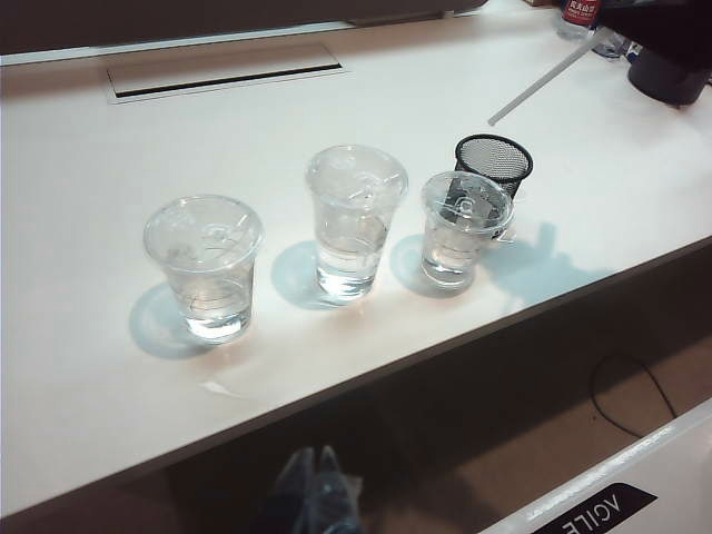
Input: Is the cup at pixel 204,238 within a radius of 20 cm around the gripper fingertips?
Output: No
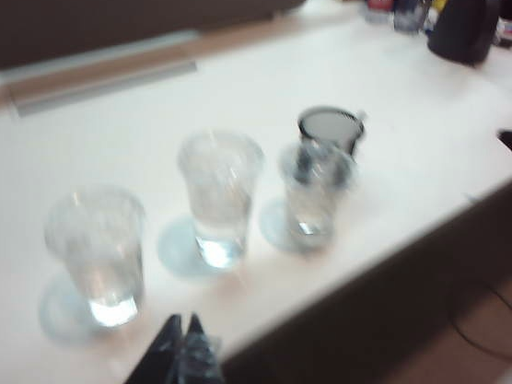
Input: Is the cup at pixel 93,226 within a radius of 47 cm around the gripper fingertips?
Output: Yes
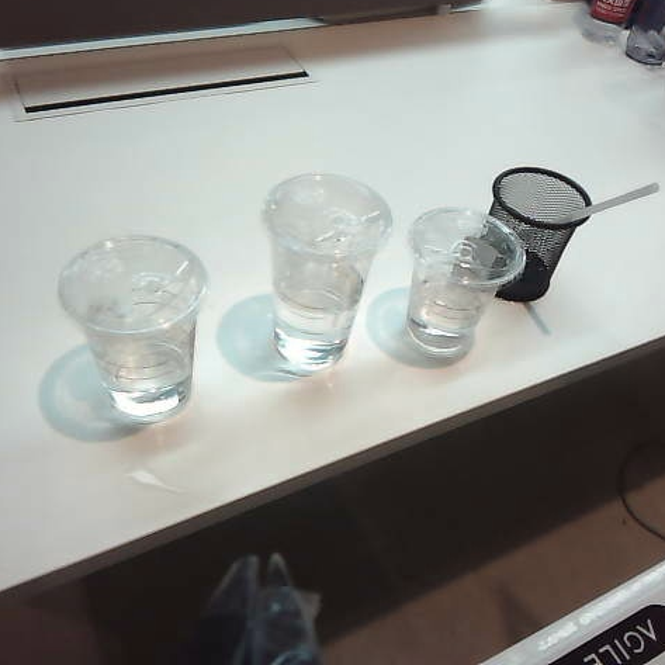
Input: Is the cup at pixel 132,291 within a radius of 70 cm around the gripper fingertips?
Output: Yes
